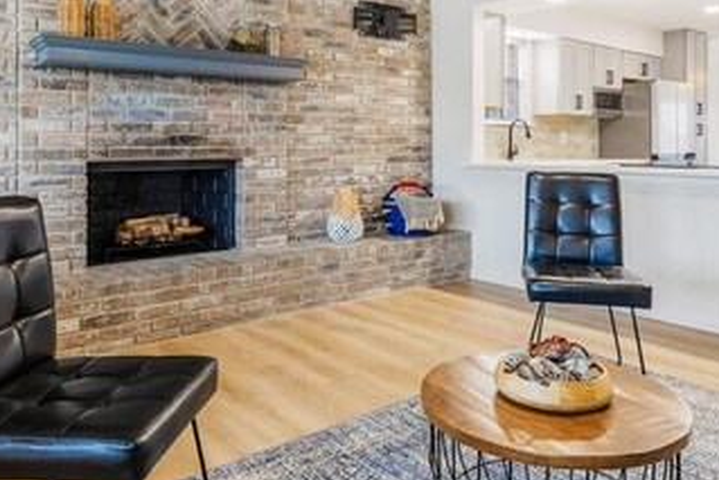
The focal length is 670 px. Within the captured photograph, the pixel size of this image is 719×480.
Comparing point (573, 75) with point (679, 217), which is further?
point (573, 75)

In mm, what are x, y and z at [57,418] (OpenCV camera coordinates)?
(-684, 393, 1596)

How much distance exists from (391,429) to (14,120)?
8.41 feet

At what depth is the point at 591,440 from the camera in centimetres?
158

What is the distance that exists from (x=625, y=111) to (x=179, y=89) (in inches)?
214

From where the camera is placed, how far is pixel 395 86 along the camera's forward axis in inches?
205

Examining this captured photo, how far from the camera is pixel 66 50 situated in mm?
3384

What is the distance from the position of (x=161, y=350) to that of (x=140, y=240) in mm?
842

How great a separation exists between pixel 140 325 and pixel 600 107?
17.9 feet

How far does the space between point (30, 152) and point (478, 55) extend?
3228mm

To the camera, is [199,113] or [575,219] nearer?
[575,219]

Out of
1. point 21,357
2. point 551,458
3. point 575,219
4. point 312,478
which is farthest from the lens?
point 575,219

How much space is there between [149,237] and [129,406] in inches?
107

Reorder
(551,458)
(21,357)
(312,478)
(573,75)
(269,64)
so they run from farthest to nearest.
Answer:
1. (573,75)
2. (269,64)
3. (312,478)
4. (21,357)
5. (551,458)

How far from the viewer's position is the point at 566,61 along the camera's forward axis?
21.6 feet

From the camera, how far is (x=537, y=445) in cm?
156

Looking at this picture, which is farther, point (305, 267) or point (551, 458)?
point (305, 267)

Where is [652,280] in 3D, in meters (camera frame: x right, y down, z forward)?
(1.84, 0.23, 4.20)

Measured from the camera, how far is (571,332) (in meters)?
3.83

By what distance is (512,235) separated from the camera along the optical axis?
195 inches

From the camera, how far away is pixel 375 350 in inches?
142

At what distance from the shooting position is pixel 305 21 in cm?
464

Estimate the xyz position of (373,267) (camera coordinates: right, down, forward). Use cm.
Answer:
(10, 17, 475)
